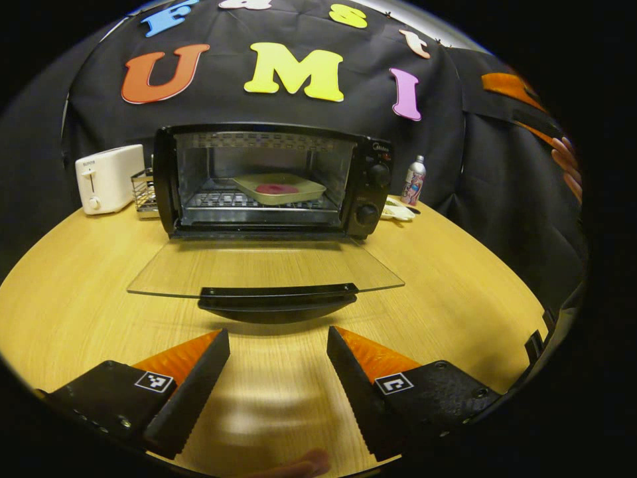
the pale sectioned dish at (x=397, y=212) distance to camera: 45.7cm.
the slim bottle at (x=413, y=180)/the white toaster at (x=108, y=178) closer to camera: The white toaster.
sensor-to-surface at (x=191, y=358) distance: 8.1cm.
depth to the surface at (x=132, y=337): 11.2cm.
